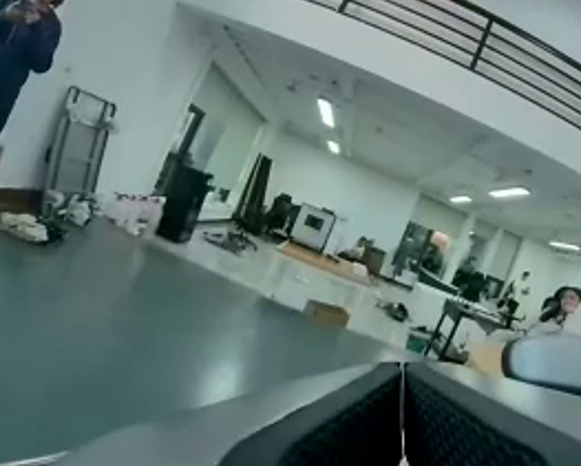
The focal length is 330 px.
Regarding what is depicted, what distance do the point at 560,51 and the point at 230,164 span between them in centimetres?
646.2

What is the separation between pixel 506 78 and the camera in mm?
2886

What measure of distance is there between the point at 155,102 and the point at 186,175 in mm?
1174

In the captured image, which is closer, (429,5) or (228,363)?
(228,363)

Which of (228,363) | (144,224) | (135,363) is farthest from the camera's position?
(144,224)

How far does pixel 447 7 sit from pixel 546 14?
4.403 ft

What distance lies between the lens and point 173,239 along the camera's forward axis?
490.7cm

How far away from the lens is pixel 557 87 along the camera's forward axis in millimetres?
2733

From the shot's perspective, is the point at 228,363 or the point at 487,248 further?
the point at 487,248

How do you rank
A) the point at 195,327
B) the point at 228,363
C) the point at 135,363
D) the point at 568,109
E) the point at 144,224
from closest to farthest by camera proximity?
the point at 135,363 < the point at 228,363 < the point at 195,327 < the point at 568,109 < the point at 144,224

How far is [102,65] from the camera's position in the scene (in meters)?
2.947

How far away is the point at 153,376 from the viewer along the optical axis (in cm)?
156.4

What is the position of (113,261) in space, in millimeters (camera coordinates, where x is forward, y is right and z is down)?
(2690, -1395, 234)

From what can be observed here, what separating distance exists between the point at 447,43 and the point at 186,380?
3.683 metres

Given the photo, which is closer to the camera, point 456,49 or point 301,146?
point 456,49

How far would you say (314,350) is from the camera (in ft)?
8.124

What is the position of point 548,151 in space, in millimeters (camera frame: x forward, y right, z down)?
(2706, 2619, -836)

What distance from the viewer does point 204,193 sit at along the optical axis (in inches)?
203.32

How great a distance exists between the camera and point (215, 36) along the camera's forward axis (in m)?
4.225

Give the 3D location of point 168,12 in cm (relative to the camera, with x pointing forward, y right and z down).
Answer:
(330.6, -144.4, -230.4)

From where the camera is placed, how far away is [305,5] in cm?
304.6

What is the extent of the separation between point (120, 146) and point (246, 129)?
3974mm

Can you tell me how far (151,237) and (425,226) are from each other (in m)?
5.799
